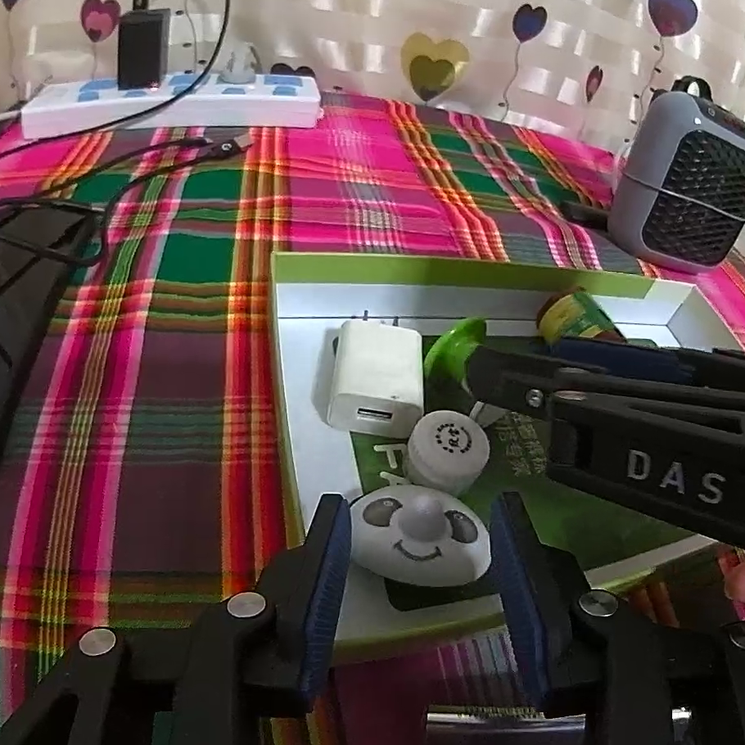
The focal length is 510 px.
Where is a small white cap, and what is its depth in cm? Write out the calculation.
Position in the image: (447, 448)
Endpoints: (410, 437), (484, 467)
Size in pixels = √((484 − 410)² + (467 − 437)²) = 80 px
True size ≈ 2.6 cm
Depth = focal length × true size ÷ size in pixels = 510 × 2.6 ÷ 80 = 16.6 cm
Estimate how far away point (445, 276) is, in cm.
21.7
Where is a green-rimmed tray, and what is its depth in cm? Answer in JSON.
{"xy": [458, 268], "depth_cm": 21.5}
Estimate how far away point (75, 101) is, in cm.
28.4
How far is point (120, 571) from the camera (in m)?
0.126
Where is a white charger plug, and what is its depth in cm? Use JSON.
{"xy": [374, 377], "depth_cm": 17.5}
